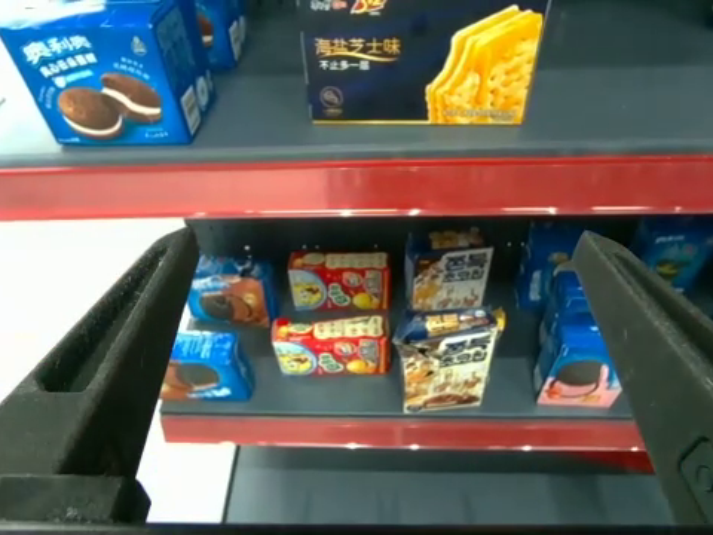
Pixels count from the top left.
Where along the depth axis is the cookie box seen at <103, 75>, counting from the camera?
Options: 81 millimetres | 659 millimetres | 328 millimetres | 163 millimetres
328 millimetres
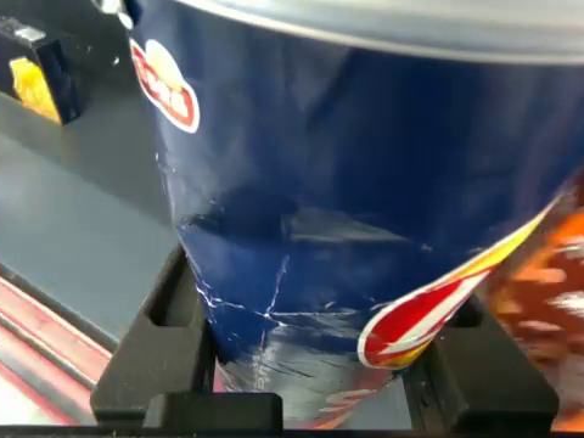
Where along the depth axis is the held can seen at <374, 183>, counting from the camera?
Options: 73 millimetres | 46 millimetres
46 millimetres
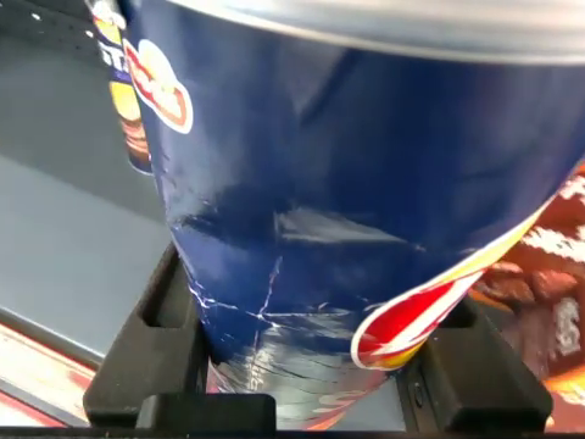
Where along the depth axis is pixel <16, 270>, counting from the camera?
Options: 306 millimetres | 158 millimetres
306 millimetres
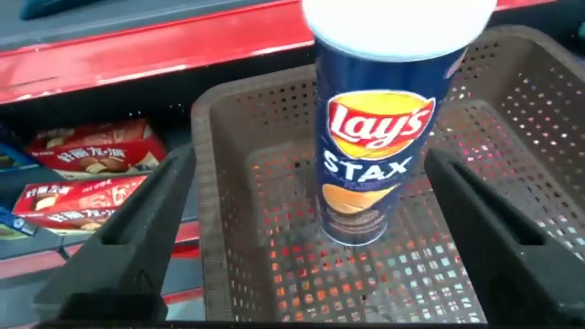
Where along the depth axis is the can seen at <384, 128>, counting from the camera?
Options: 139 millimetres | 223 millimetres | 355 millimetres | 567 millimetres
139 millimetres
